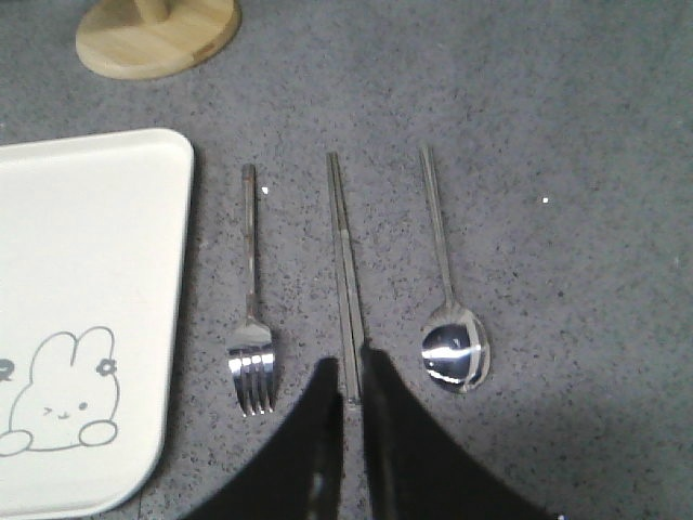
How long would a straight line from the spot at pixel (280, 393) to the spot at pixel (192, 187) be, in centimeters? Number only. 16.9
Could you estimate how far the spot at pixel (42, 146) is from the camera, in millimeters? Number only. 400
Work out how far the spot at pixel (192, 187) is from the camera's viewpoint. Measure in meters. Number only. 0.382
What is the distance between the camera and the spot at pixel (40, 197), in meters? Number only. 0.384
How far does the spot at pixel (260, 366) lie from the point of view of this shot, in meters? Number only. 0.289
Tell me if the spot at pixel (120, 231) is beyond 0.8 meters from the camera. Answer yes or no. No
